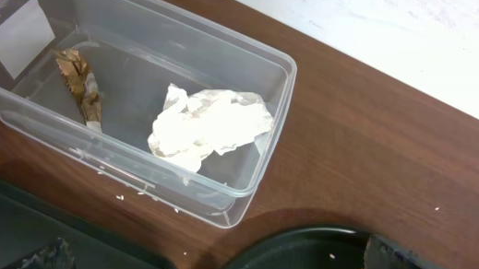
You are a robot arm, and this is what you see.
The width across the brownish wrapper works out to 34 mm.
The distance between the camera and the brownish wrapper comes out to 387 mm.
